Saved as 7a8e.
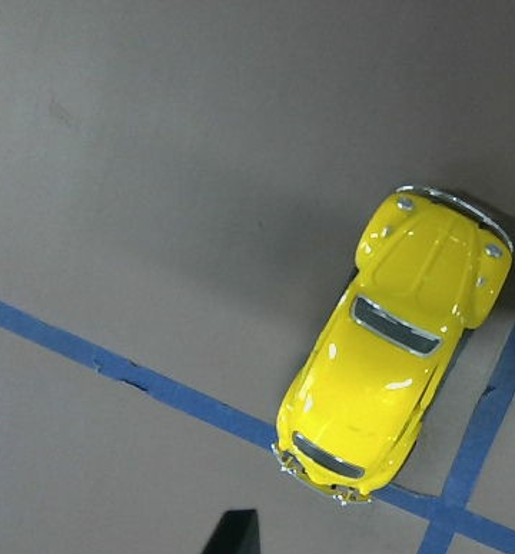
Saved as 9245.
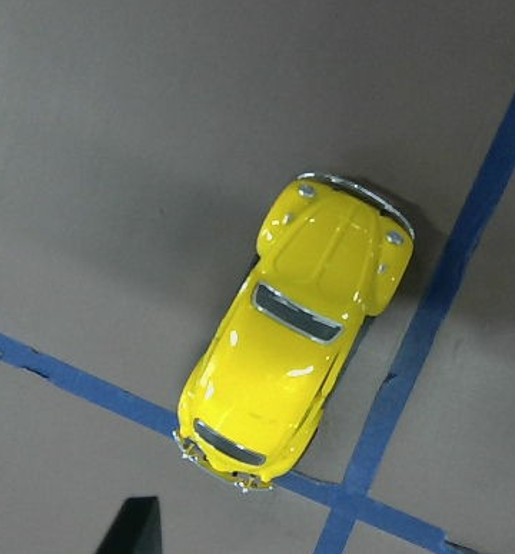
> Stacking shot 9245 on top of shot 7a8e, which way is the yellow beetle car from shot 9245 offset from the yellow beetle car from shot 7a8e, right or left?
left
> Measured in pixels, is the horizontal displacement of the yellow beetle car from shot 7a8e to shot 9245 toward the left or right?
left
